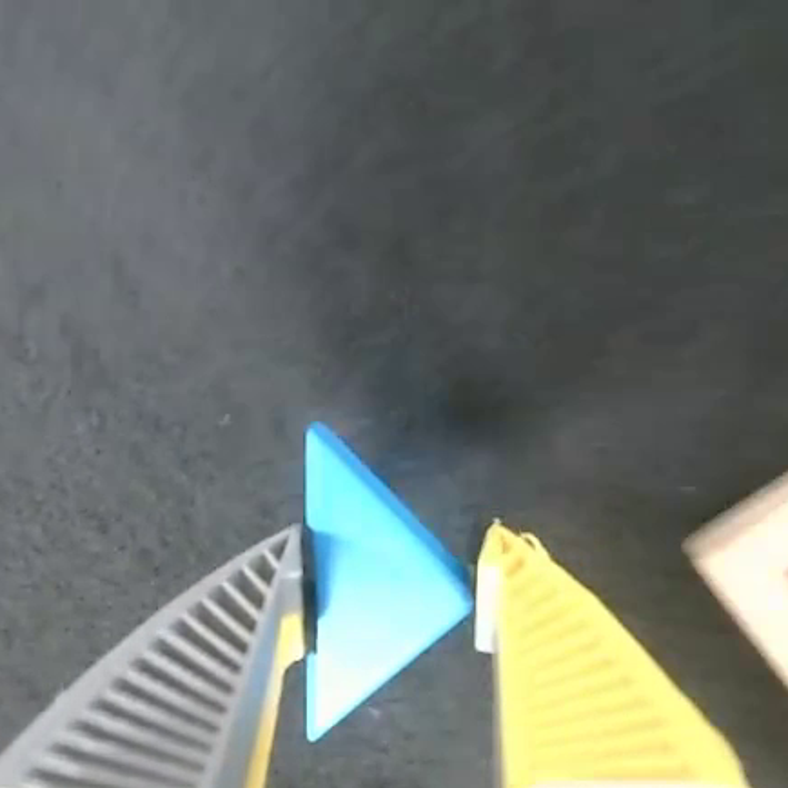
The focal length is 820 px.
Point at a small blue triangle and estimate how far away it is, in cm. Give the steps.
Location: (393, 589)
Edges: (317, 581), (464, 580)
Span in pixels = sqrt((464 - 317)^2 + (581 - 580)^2) = 147 px
Actual span: about 2.2 cm
Depth = focal length * actual span / span in pixels = 820 * 2.2 / 147 = 12.3 cm
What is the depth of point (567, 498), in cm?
15.4
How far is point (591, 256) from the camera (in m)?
0.14
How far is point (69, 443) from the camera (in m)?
0.16
